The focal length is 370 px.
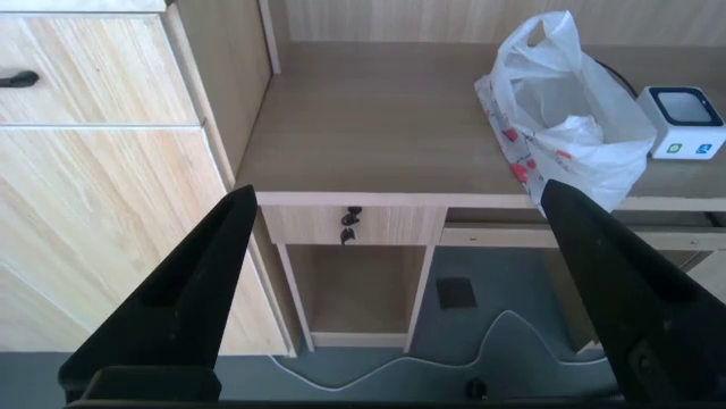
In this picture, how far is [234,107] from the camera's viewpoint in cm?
52.3

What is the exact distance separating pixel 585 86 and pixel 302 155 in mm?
496

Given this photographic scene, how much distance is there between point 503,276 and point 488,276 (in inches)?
1.88

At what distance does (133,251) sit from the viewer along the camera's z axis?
622 mm

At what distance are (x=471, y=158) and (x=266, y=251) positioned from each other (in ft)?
1.280

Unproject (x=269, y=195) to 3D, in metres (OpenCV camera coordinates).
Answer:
(-0.132, -0.029, 0.527)

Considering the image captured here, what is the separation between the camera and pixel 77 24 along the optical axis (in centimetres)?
35.2

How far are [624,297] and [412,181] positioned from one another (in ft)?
1.516

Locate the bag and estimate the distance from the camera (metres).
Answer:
[560, 102], 0.645 metres

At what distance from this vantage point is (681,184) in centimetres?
54.6

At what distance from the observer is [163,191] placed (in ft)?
1.701

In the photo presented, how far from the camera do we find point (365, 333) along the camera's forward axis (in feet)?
3.222

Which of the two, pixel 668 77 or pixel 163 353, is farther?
pixel 668 77

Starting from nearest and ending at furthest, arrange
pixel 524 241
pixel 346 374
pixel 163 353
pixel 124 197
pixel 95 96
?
pixel 163 353, pixel 95 96, pixel 124 197, pixel 524 241, pixel 346 374

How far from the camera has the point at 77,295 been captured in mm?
731

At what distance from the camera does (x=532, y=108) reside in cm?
64.9

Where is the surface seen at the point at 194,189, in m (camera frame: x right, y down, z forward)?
(-0.235, -0.038, 0.516)

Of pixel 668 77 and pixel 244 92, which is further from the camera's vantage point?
pixel 668 77
